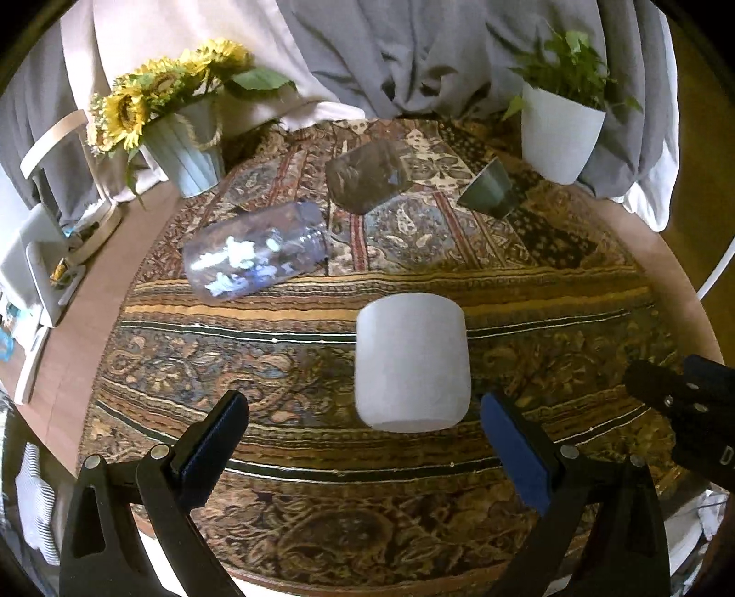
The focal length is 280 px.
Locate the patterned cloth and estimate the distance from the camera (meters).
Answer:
(321, 322), 0.225 meters

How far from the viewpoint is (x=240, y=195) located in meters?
0.37

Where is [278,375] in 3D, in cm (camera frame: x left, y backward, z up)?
(6.4, -20.0, -4.8)

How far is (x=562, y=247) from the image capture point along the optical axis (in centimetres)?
25.8

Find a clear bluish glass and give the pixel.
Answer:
(257,251)

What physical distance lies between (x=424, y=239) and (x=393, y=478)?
22.0 cm

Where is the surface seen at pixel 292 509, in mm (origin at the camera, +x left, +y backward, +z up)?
(46, -142, -126)

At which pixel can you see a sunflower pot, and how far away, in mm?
(183, 152), 324 mm

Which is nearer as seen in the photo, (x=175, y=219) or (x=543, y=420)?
(x=543, y=420)

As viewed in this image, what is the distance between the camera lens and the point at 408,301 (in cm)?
14.9

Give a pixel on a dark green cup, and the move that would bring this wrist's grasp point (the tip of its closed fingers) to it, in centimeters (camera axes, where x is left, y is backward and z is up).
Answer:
[489, 188], offset (-13.2, -12.5, 16.5)

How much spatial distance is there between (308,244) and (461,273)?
13.7cm

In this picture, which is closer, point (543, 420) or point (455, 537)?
point (455, 537)

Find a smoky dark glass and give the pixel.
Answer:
(367, 177)

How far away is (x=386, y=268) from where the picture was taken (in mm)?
254

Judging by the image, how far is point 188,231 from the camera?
0.33 meters

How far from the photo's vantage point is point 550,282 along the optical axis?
231mm

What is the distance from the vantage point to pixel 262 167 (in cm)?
42.3

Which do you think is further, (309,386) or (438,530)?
(309,386)

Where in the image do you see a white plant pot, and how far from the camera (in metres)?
(560,133), 0.273 metres

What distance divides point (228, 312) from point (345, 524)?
20.0 centimetres

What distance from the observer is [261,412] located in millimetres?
184

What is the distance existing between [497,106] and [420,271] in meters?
0.42
